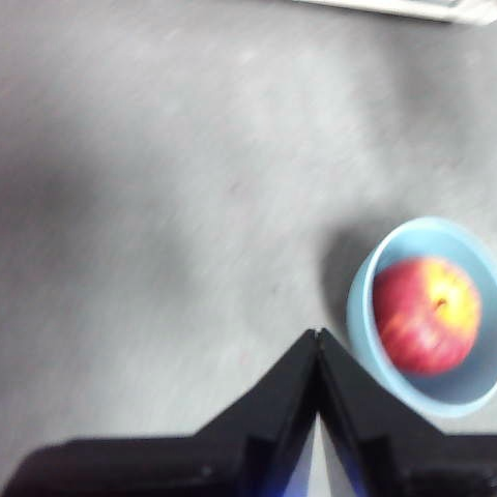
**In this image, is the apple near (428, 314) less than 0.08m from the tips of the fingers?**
No.

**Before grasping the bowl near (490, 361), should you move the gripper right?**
Yes.

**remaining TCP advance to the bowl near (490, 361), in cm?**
Approximately 15.4cm.

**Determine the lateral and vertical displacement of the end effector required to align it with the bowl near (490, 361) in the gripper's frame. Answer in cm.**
Right by 11.6cm, down by 10.9cm.

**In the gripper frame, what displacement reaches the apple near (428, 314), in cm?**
Right by 6.7cm, down by 6.5cm, forward by 13.7cm.

